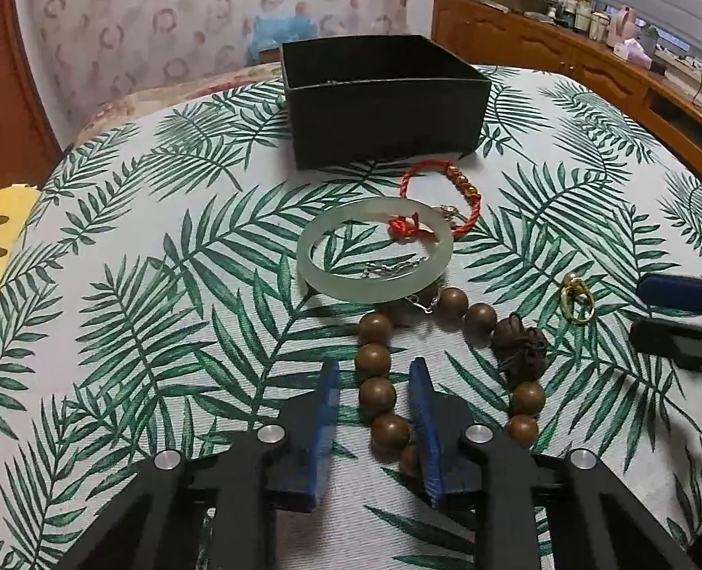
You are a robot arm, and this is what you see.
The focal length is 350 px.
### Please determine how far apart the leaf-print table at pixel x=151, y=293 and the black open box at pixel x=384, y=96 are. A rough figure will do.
Estimated: 17 centimetres.

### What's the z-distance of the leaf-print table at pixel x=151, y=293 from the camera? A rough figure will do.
The depth is 16 centimetres.

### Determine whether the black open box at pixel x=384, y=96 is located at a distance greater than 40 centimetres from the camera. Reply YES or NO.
NO.

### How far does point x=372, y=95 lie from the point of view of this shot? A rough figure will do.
Roughly 18 centimetres.

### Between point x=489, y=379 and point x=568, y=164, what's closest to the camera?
Should be point x=489, y=379.

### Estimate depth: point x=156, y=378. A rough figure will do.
Roughly 13 centimetres from the viewpoint.

